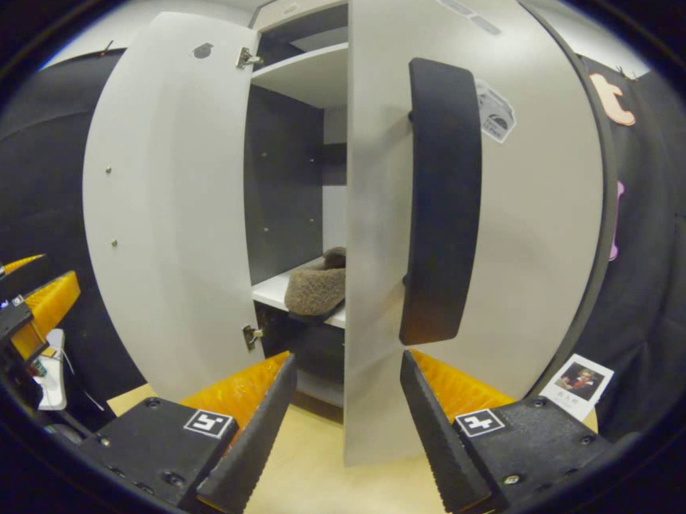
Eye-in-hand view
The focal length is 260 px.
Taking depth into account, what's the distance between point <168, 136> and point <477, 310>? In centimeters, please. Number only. 43.0
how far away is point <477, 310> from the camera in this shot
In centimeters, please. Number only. 20.0
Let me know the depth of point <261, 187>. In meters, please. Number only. 0.440
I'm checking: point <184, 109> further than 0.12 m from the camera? yes
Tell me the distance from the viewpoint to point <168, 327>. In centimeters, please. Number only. 29.1
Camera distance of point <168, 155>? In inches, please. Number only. 10.2
